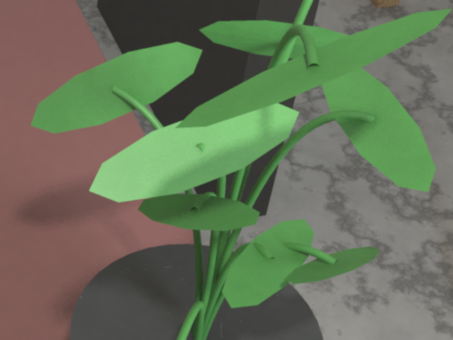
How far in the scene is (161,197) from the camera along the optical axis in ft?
1.756

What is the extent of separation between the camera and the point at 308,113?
199.8 cm

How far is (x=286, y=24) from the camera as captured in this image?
2.047 ft

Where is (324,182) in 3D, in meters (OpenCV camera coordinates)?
(0.158, 0.020, 1.871)

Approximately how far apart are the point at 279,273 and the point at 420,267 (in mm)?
1263

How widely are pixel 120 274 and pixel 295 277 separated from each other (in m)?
0.176

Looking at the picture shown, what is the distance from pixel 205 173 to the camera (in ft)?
1.568

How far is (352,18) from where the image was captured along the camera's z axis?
2.242m

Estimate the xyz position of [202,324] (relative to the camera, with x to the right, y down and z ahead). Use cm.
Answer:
(-1.2, 8.2, 61.2)

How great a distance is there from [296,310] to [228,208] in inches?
7.44

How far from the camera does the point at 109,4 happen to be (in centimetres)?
206.1

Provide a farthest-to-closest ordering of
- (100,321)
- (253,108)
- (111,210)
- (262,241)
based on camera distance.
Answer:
(111,210)
(100,321)
(262,241)
(253,108)

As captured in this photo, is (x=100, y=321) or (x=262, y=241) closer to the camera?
(x=262, y=241)

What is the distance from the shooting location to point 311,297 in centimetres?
167.9

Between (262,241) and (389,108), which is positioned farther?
(262,241)

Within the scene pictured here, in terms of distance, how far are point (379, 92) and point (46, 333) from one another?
1.183 feet

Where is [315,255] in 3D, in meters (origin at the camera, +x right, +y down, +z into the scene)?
(0.041, 0.040, 0.542)

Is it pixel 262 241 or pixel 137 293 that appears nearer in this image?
pixel 262 241

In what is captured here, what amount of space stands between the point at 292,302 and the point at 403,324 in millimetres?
1034

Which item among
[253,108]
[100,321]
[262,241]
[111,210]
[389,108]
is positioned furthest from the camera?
[111,210]

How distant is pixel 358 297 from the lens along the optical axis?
1.692 meters

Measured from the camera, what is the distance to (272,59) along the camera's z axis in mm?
458

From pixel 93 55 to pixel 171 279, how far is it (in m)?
0.401
